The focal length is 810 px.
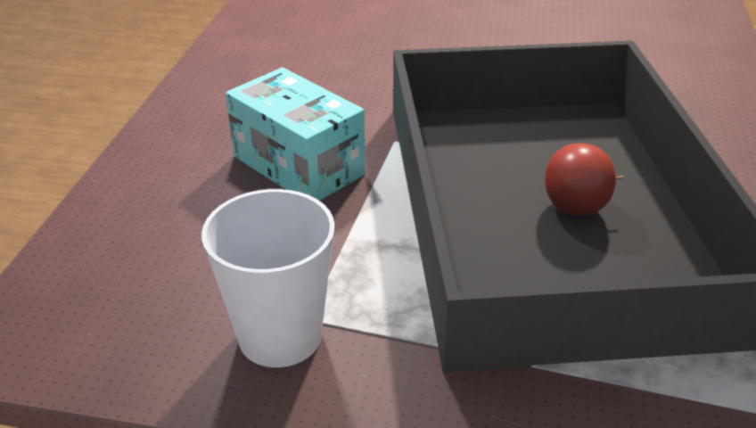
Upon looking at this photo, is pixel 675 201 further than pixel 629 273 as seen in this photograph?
Yes

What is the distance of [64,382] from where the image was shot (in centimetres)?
59.5

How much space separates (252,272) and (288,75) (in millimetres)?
334

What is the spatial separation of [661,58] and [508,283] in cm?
47.7

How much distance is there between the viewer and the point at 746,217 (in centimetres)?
63.9

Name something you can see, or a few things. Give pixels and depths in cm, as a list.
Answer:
- cup (272, 297): 54.5 cm

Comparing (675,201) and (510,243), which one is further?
(675,201)

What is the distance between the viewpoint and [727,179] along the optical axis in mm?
667

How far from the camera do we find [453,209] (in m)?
0.753

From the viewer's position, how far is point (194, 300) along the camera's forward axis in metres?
0.663

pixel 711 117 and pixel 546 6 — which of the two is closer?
pixel 711 117

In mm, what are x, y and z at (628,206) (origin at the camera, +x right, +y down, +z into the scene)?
(235, -7, 757)

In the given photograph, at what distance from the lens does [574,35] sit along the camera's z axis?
41.39 inches

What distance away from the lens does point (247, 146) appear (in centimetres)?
80.0

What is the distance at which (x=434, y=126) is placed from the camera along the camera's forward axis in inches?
34.25

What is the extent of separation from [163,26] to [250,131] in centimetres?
229.2

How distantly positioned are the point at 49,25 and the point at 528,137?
252.8cm

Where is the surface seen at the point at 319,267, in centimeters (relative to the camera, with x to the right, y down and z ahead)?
(-4.0, 3.7, 55.2)
